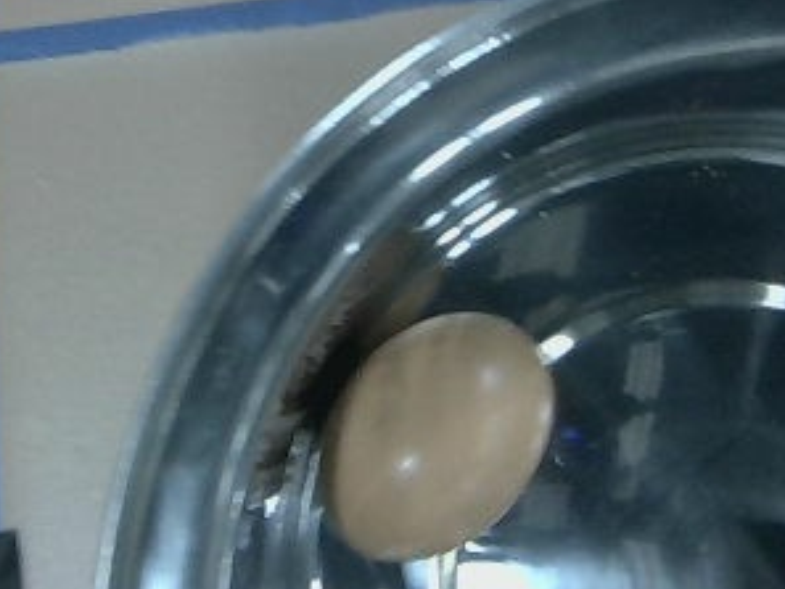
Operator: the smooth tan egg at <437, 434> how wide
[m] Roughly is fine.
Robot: Maybe 0.06 m.
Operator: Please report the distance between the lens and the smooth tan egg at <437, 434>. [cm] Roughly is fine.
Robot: 27 cm from the camera.
